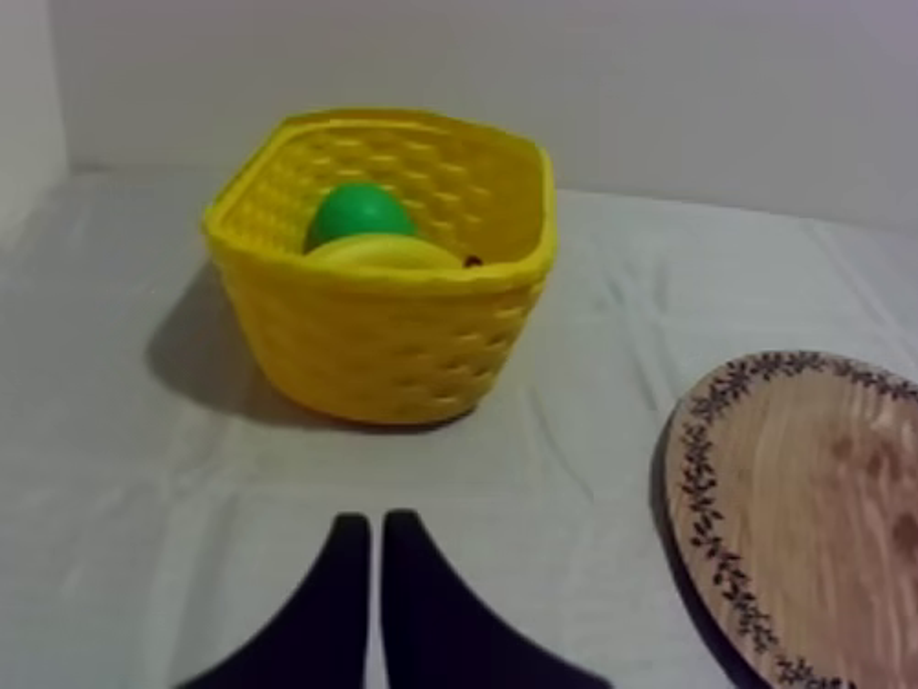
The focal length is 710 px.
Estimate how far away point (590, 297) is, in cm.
50.3
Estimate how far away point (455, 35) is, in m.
0.584
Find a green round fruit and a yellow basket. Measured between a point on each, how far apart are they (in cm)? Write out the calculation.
Green round fruit: at (361, 209), depth: about 47.7 cm
Yellow basket: at (378, 341), depth: about 34.0 cm
Gap in the image plane: about 9.2 cm
Depth gap = 47.7 - 34.0 = 13.7 cm
Total distance = sqrt(gap in the image plane^2 + depth gap^2) = sqrt(9.2^2 + 13.7^2) = 16.5 cm
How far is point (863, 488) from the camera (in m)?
0.337
